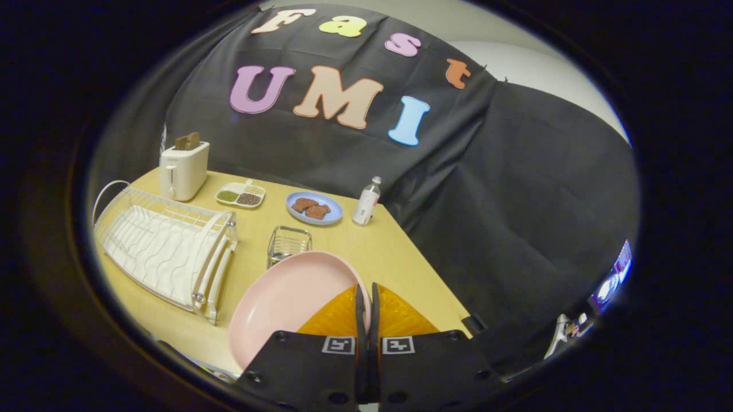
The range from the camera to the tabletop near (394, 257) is 22.9 inches.
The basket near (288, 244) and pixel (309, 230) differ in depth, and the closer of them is the basket near (288, 244).
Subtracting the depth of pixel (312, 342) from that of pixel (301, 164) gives 29.4 inches.
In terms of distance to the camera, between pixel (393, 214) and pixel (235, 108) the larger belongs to pixel (393, 214).
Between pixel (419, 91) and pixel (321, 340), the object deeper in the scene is pixel (419, 91).
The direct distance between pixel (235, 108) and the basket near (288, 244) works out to 29.7 inches.
